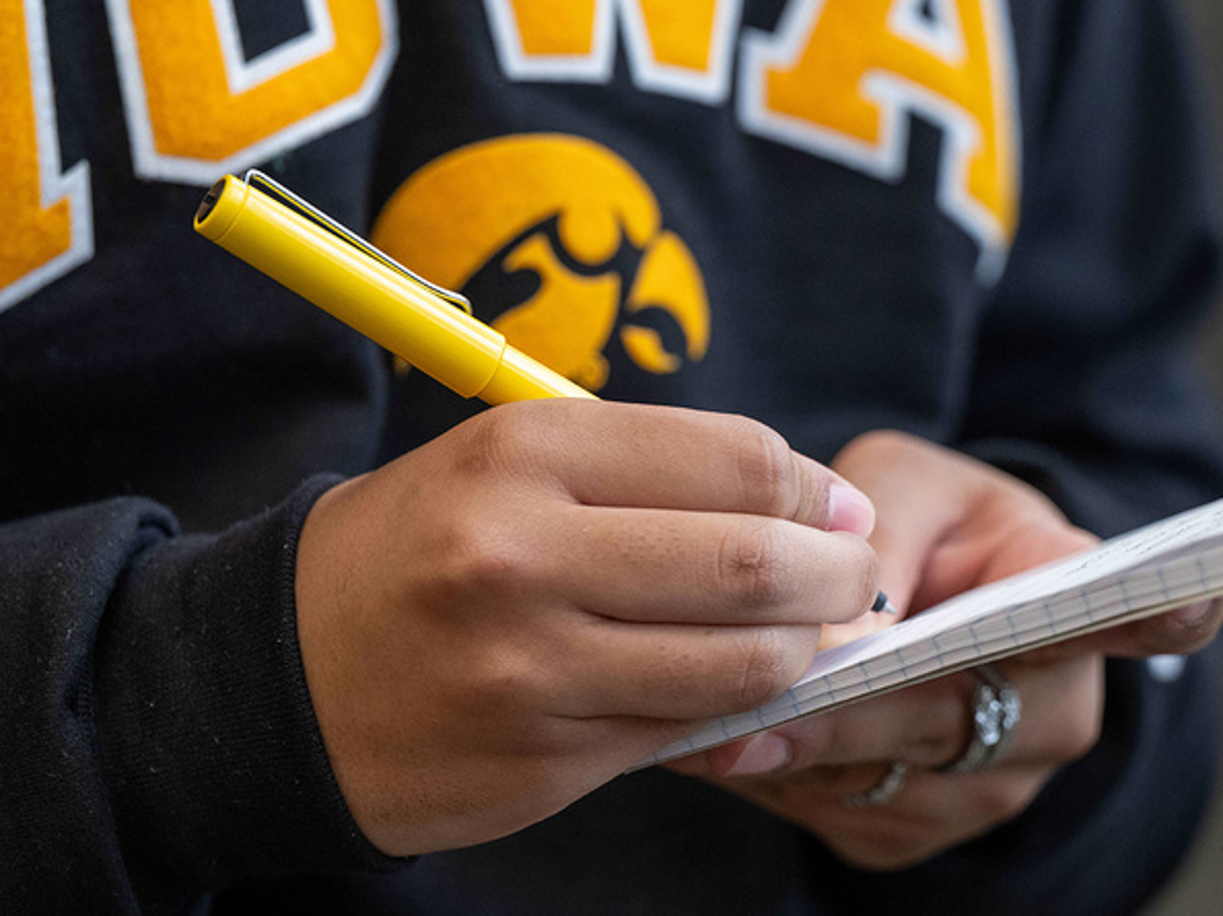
distance camera the notebook page @ (1184,558)
32.2 cm
distance camera the pen clip
36.6 cm
distance camera the yellow pen @ (379,293)
36.7 cm
